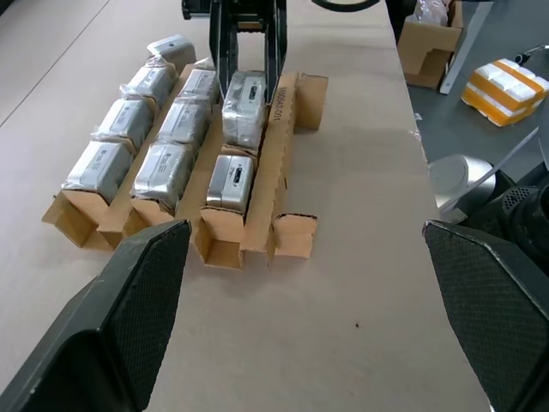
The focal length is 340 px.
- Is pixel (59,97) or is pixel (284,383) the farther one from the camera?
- pixel (59,97)
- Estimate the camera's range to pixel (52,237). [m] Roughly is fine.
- 0.23 meters
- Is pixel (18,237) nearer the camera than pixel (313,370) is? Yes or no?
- no
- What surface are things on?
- They are on a broad, plain beige tabletop.
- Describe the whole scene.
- Silver devices, many wrapped in clear plastic, sit in rows in open cardboard holders on a beige table. A black gripper reaches in from the top, and two dark, textured fingers frame the bottom corners. On the right, a cardboard box and a white package with orange tape are on the grey floor.
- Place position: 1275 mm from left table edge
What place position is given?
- 1275 mm from the left table edge
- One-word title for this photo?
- Packing
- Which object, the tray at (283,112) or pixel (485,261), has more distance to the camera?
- the tray at (283,112)
